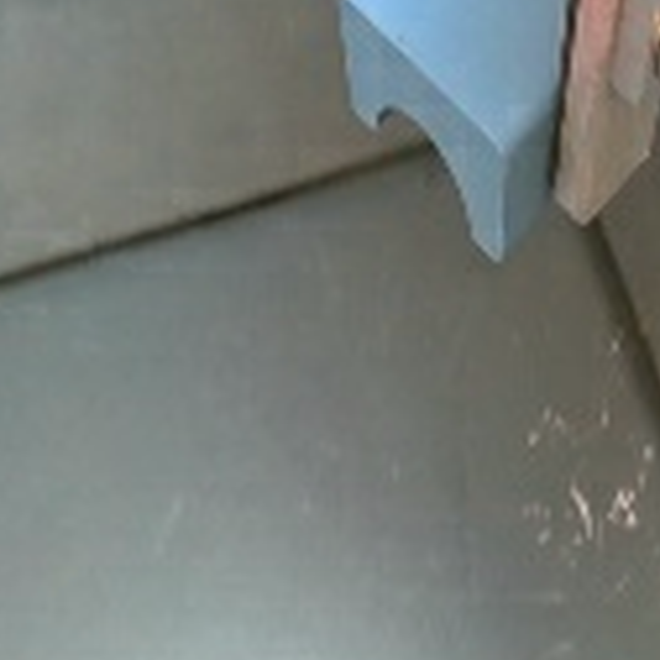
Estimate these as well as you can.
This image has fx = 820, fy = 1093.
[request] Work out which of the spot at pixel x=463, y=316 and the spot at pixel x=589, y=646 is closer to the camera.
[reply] the spot at pixel x=589, y=646
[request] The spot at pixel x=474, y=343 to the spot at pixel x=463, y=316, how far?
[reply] approximately 0.010m
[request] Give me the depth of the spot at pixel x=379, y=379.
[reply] approximately 0.307m
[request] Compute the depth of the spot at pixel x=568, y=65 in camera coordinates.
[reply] approximately 0.116m
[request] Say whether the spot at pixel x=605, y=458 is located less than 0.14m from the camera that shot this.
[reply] no
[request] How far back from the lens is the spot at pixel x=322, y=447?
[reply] approximately 0.299m
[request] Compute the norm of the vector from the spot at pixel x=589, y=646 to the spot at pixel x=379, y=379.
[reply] approximately 0.101m
